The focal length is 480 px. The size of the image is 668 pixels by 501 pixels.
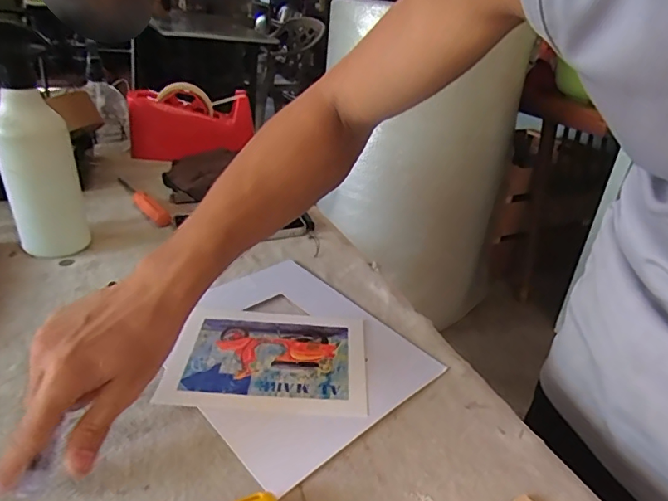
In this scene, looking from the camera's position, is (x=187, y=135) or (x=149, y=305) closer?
(x=149, y=305)

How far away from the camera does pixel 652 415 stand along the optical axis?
0.36 metres

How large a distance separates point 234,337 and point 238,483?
0.476 ft

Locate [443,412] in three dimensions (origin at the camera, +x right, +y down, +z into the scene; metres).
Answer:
(0.089, 0.131, 0.386)

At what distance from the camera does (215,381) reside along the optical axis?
0.39 m

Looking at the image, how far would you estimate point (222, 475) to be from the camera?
1.069ft

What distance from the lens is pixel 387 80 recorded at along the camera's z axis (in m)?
0.34

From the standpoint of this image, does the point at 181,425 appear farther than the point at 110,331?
Yes

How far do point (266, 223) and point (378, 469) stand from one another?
0.20 meters

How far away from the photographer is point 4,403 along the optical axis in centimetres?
36.2

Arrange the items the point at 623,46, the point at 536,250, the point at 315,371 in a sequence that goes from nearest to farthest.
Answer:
the point at 623,46 → the point at 315,371 → the point at 536,250

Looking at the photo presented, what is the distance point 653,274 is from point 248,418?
0.33 m

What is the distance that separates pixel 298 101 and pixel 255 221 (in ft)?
0.36

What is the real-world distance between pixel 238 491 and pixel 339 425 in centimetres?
8.5

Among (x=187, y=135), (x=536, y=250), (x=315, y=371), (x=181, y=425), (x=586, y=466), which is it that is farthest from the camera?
(x=536, y=250)

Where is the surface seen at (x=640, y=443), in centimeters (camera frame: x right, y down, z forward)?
(24.1, 15.2, 37.1)

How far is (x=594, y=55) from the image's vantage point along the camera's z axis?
227 millimetres

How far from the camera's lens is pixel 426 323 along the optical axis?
1.578ft

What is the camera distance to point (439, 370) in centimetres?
42.4

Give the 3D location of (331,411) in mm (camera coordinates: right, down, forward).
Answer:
(-2, 125, 375)

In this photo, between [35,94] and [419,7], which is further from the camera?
[35,94]

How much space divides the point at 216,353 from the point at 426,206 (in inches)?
45.77

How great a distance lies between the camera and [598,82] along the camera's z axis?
9.60 inches
